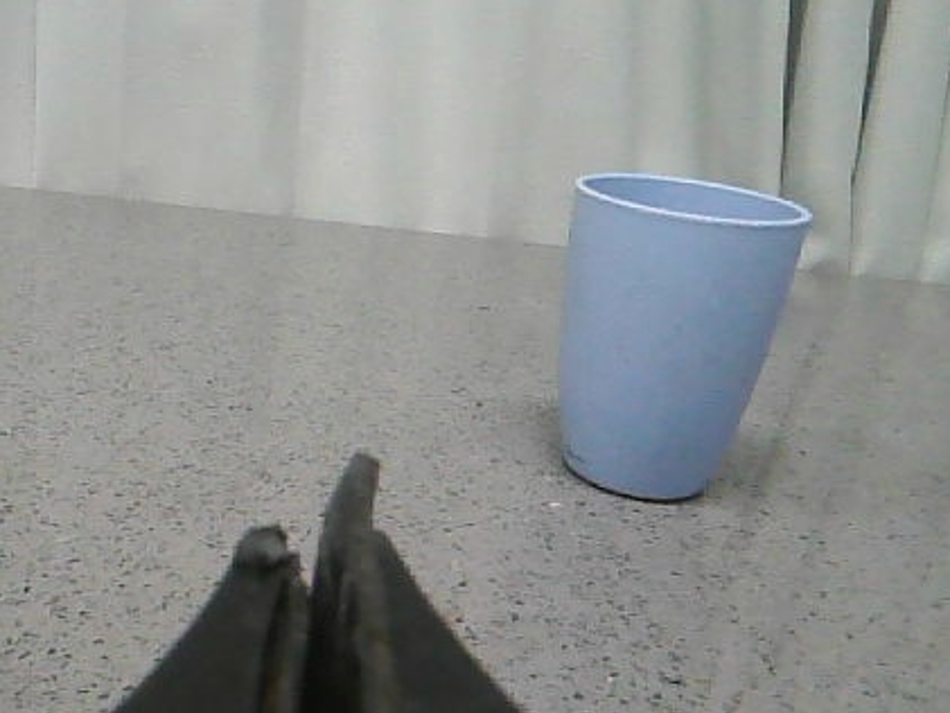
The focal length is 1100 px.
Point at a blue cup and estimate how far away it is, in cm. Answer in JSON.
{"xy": [675, 332], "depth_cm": 36.5}
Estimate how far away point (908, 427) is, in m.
0.503
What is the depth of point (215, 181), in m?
0.784
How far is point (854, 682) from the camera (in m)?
0.302
